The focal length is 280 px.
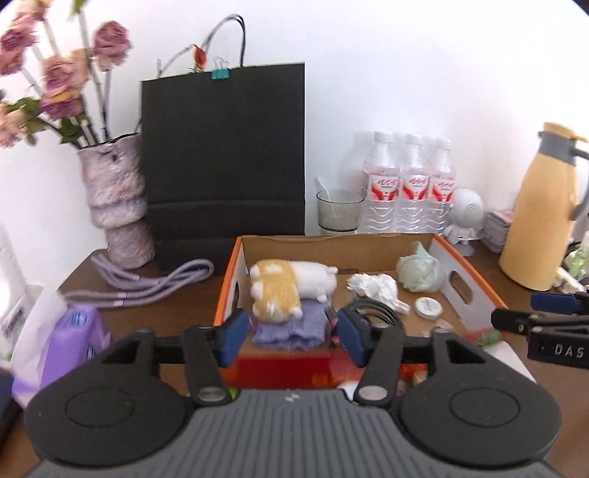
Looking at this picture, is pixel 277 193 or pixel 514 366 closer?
pixel 514 366

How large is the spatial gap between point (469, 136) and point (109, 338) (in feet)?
2.337

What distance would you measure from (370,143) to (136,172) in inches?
16.42

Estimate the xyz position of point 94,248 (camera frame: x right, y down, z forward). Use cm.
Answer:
(-47.3, 0.4, 52.9)

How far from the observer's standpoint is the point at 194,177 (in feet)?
1.244

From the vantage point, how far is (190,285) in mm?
414

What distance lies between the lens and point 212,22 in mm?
345

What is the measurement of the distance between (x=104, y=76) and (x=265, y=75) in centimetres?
24.5

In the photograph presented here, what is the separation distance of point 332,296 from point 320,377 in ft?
0.531

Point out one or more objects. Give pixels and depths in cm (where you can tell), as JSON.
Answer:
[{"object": "plush toy", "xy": [287, 287], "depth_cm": 32.3}, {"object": "orange-rimmed cardboard box", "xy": [475, 283], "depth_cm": 31.1}, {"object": "purple cord", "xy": [147, 283]}, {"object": "purple cloth", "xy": [291, 329], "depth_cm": 30.5}, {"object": "black paper bag", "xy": [225, 154], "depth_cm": 36.7}]

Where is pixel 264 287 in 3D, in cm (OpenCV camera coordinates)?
(-3.3, 4.7, 31.3)

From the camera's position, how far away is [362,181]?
0.496 m

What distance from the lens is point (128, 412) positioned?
1.80 inches

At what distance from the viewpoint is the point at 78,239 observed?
0.520m

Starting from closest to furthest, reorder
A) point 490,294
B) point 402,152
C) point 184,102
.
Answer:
1. point 490,294
2. point 184,102
3. point 402,152

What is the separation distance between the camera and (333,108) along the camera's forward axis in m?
0.435

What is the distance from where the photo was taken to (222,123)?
1.141 feet
